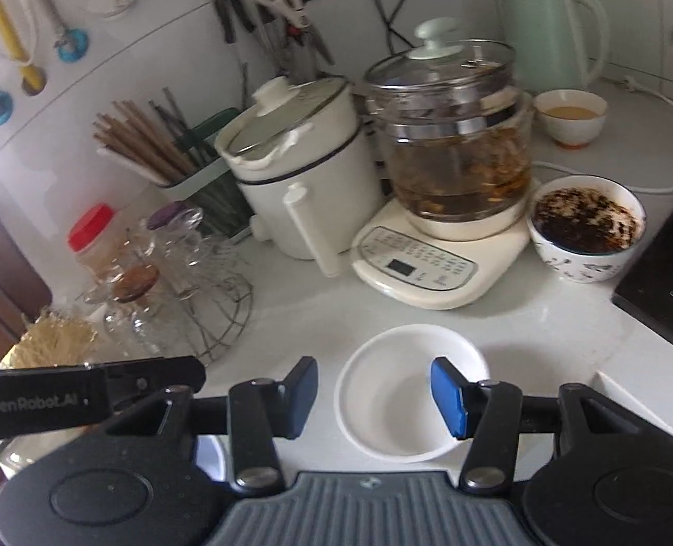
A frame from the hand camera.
| depth to the spot at x=85, y=98 | 0.463 meters |
| the spot at x=495, y=300 observed depth | 0.358 meters |
| more distant of the spot at x=172, y=412 / the spot at x=161, y=137 | the spot at x=161, y=137 |
| which nearer the spot at x=118, y=433 vs the spot at x=513, y=153 | the spot at x=118, y=433 |
| lens-to-spot at x=172, y=11 distance | 0.459 meters |
